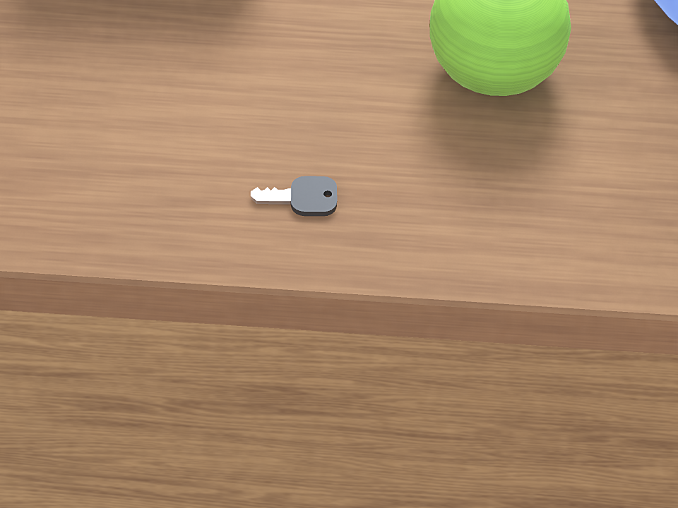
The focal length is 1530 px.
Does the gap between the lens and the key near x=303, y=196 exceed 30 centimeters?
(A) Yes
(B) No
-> A
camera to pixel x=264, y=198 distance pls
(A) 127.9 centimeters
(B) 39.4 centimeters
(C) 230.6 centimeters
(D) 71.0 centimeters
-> D
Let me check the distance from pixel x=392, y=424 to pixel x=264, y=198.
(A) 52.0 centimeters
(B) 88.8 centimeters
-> B
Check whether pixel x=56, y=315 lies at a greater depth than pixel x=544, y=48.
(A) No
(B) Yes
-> B
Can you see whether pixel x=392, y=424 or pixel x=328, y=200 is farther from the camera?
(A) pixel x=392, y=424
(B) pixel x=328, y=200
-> A
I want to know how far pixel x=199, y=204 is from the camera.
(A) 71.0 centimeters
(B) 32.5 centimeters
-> A
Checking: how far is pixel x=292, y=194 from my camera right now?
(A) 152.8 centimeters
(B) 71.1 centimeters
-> B
